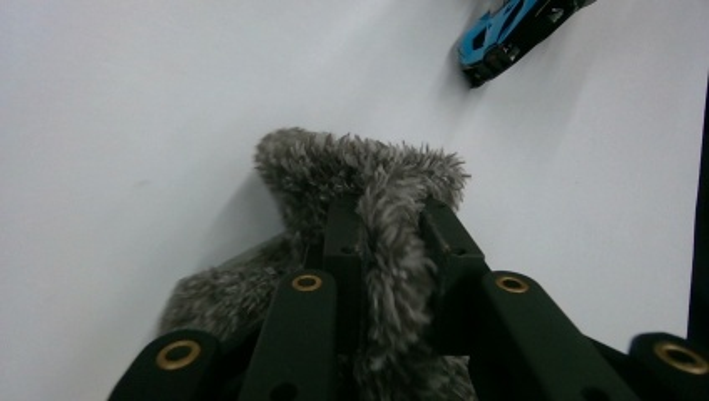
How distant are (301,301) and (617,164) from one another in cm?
21.1

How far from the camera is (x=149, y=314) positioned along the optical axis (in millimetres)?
146

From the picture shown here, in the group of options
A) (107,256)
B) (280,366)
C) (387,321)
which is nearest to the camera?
(280,366)

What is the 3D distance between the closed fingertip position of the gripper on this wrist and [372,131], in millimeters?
90

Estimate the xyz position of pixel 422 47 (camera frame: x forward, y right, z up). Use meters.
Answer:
(0.218, 0.041, 0.092)

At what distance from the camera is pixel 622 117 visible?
215mm

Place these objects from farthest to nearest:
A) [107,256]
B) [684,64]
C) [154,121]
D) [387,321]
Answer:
[684,64], [154,121], [107,256], [387,321]

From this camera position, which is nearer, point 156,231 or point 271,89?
point 156,231

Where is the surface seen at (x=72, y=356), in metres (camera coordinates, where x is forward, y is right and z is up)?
(0.138, -0.109, -0.060)

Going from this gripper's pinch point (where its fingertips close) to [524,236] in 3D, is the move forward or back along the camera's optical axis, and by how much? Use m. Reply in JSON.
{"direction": "forward", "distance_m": 0.065}

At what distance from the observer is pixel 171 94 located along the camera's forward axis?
186 mm

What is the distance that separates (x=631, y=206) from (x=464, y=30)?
0.140 meters

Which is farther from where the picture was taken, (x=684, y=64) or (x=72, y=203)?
(x=684, y=64)

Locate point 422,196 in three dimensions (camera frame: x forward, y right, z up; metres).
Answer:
(0.101, 0.019, 0.001)

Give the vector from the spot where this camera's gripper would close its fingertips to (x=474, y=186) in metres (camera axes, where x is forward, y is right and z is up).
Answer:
(0.072, 0.051, 0.015)

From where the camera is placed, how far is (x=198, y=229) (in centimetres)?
16.2

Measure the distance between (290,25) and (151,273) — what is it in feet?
0.507

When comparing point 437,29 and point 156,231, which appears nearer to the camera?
point 156,231

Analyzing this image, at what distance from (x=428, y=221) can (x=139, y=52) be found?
190 millimetres

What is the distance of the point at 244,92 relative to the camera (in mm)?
192

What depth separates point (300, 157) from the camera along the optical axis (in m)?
0.119

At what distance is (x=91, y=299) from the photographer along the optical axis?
0.146 metres

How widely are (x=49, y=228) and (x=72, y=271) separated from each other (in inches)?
0.92

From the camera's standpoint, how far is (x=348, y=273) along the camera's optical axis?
7.9 centimetres

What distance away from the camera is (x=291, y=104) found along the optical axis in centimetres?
19.2

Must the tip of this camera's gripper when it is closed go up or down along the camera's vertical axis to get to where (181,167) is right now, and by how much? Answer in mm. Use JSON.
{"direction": "up", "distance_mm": 23}

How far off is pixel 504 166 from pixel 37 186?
0.735ft
